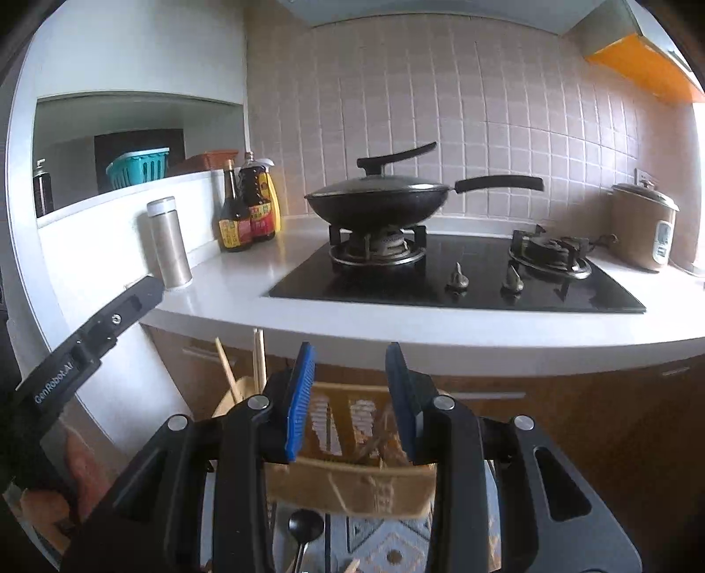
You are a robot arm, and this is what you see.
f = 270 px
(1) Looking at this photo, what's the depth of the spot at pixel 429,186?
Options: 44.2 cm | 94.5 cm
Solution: 44.2 cm
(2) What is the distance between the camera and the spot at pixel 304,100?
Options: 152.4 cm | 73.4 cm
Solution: 73.4 cm
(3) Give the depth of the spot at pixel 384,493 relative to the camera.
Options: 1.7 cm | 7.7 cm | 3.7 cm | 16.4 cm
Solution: 16.4 cm
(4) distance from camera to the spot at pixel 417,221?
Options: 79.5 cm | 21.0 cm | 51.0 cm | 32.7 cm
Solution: 51.0 cm
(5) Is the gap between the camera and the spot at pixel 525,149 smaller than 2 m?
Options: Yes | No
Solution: Yes
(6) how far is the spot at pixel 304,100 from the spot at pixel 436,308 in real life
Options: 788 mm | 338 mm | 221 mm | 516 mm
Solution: 788 mm
